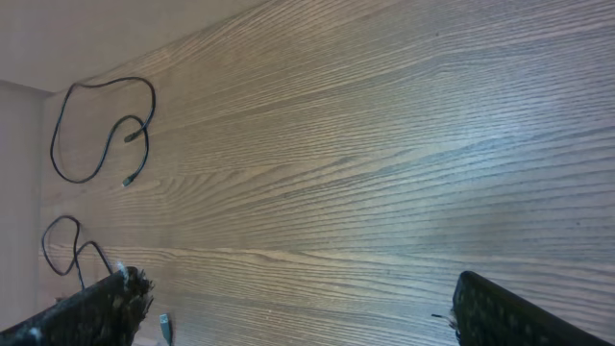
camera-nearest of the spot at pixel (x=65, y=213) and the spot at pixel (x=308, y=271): spot at pixel (x=308, y=271)
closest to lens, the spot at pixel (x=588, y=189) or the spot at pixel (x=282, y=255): spot at pixel (x=588, y=189)
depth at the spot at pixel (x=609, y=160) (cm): 27.8
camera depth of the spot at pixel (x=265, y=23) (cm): 47.8
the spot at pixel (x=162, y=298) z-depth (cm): 54.7
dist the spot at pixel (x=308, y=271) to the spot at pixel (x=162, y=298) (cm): 30.3
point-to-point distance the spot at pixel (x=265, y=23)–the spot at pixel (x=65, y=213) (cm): 65.0
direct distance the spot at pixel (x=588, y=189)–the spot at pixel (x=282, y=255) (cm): 34.4
